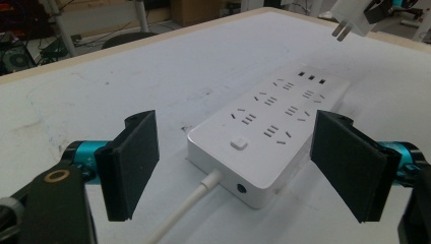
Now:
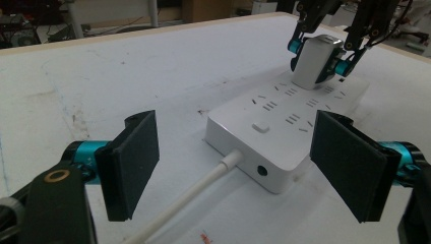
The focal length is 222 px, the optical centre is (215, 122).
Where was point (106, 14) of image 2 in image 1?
[94, 23]
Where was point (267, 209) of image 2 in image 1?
[249, 226]
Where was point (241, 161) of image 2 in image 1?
[222, 179]
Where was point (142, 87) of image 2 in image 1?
[126, 108]
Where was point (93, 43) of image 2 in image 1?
[76, 64]
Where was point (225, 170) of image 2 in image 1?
[205, 190]
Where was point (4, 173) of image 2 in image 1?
out of view
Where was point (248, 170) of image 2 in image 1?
[229, 187]
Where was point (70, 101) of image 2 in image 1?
[56, 130]
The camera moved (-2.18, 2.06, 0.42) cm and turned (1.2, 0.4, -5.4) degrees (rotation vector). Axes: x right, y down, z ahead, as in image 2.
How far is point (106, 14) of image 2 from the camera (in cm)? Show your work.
Match in image 1: (94, 23)
Lens distortion: small
With the camera's turn undone = (94, 23) rotated by (-1.2, -0.4, 5.4) degrees = (103, 17)
Shift in x = 103 - 106 = -3 px, too small to triangulate
Depth ~ 155.4 cm
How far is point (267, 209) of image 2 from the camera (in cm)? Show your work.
Match in image 1: (249, 226)
Lens distortion: small
With the camera's turn undone = (249, 226) rotated by (-1.2, -0.4, 5.4) degrees = (238, 234)
Shift in x = 238 - 267 = -29 px
Pixels from centre = 238 - 215 = 23 px
Depth = (focal length * move right - pixels from centre * move ahead) / shift = (222 * (-2.18) - 23 * 0.42) / (-29) = (-483.96 - 9.66) / (-29) = -493.62 / (-29) = 17.0 cm
